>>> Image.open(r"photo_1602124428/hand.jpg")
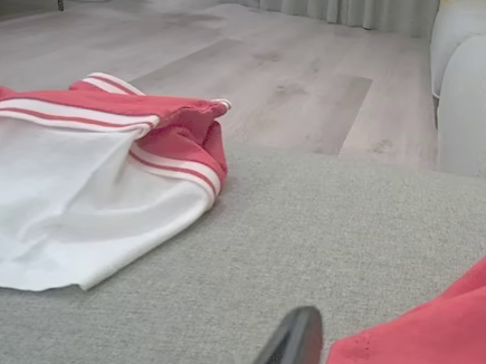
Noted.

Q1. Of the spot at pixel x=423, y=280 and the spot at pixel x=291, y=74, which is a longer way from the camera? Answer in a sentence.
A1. The spot at pixel x=291, y=74 is farther.

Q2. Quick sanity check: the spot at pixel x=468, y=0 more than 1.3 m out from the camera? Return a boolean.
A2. true

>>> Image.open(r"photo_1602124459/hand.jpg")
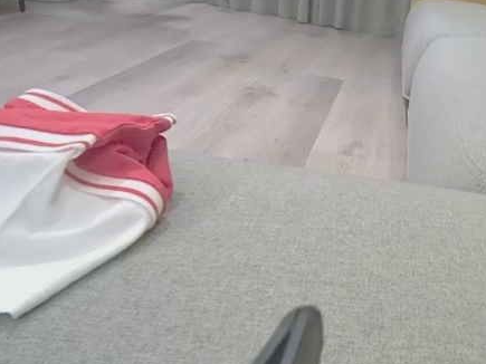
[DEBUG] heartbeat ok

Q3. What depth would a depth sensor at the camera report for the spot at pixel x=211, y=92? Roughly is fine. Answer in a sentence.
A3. It's roughly 2.06 m from the lens.

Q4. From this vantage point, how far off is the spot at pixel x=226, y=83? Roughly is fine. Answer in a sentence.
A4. The spot at pixel x=226, y=83 sits about 2.19 m away.

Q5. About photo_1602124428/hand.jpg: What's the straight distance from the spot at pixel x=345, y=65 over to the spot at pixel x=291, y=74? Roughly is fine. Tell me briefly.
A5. About 0.39 m.

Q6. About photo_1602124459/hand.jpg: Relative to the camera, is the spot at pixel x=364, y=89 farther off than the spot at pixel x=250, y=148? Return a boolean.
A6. true

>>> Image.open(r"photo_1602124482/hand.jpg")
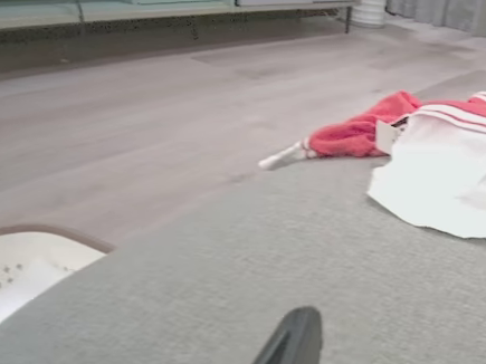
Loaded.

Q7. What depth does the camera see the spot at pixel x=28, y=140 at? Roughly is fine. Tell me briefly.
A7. Depth: 1.45 m.

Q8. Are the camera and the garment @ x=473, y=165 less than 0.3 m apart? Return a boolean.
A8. false

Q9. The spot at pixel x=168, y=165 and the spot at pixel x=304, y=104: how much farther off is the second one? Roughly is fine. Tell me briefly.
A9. 0.49 m, approximately.

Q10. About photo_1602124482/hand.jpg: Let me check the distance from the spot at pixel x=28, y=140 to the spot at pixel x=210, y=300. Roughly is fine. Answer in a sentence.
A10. I get 1.25 m.

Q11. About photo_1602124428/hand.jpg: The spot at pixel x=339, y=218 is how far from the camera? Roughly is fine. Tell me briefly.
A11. Roughly 0.34 m from the viewpoint.

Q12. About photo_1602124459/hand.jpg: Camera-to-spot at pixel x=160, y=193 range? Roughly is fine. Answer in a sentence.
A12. The camera is 0.35 m from the spot at pixel x=160, y=193.

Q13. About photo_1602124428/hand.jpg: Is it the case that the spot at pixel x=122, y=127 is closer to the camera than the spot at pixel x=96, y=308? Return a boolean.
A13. false

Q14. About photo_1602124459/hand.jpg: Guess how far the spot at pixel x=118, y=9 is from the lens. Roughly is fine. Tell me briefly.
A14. 3.32 m or so.

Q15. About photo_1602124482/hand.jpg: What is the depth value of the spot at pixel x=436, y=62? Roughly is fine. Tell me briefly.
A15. Looks like 2.70 m.

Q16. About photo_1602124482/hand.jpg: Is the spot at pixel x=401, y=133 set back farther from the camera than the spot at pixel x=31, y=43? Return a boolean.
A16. false

